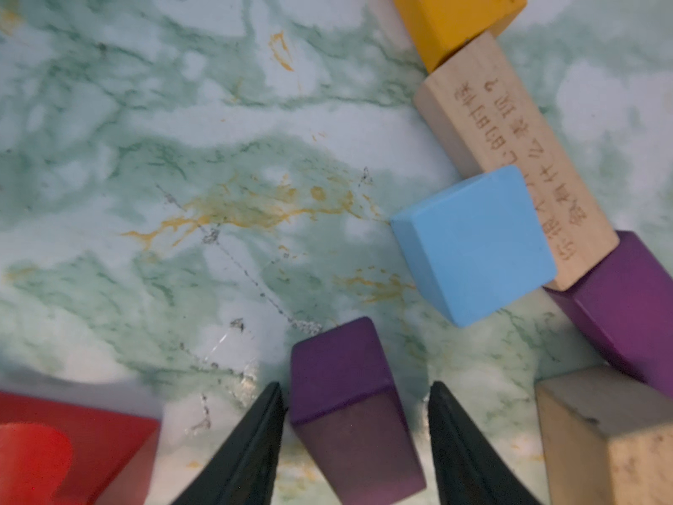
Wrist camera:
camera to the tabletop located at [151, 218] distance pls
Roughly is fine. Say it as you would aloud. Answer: four inches
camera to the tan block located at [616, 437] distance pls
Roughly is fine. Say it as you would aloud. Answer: three inches
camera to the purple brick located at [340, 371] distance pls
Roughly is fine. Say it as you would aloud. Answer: three inches
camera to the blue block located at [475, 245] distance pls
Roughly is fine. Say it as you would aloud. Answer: three inches
